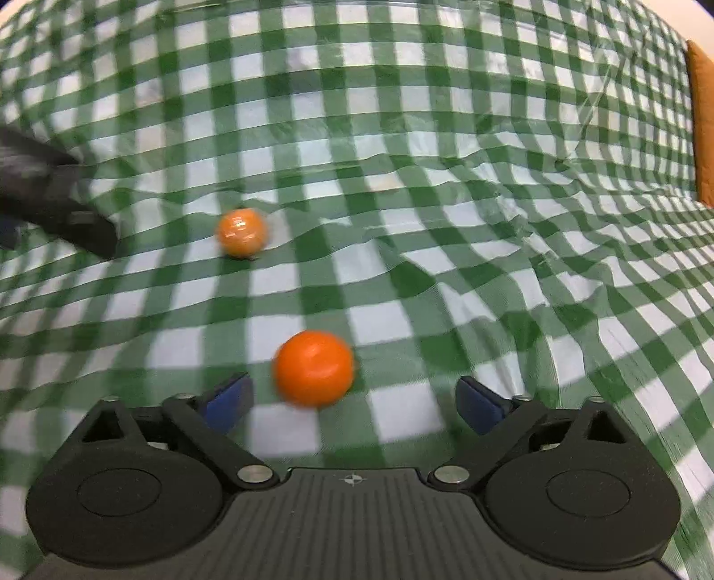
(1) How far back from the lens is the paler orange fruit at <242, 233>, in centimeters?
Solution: 23.7 cm
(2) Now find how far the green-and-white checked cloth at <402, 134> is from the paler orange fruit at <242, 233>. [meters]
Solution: 0.218 m
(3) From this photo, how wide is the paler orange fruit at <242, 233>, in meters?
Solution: 0.040 m
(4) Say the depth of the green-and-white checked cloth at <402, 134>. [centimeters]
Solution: 34.0 cm
